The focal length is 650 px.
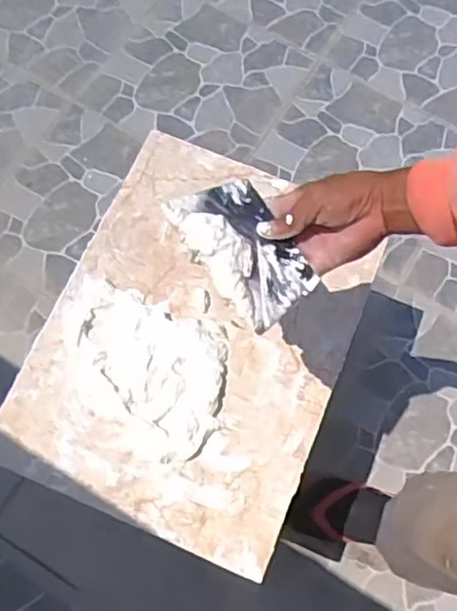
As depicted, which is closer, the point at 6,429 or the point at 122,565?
the point at 6,429

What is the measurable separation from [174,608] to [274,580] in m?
0.17

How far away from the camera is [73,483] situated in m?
0.73

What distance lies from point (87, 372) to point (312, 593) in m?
0.55

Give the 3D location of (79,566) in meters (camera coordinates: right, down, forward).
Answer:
(-0.239, 0.420, 1.022)

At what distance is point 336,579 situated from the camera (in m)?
1.04

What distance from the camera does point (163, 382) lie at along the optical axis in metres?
0.76

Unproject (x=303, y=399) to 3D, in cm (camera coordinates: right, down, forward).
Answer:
(9.1, 11.4, 78.5)

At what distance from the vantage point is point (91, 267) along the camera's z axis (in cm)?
82.5

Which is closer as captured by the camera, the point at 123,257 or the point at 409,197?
the point at 409,197

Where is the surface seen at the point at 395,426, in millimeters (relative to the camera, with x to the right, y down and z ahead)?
(289, 211, 1131)

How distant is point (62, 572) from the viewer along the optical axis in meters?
1.01

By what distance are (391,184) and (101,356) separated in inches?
15.60

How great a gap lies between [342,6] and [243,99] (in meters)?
0.32

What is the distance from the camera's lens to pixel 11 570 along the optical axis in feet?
3.30

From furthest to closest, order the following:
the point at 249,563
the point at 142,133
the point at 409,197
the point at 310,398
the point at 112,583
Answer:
the point at 142,133
the point at 112,583
the point at 310,398
the point at 249,563
the point at 409,197

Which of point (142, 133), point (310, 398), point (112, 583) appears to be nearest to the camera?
point (310, 398)

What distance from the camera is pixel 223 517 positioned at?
0.73m

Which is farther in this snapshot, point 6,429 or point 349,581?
point 349,581

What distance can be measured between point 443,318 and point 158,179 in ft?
2.06

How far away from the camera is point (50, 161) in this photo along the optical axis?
1278 millimetres

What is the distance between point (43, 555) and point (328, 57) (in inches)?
44.29

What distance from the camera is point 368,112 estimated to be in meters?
1.36
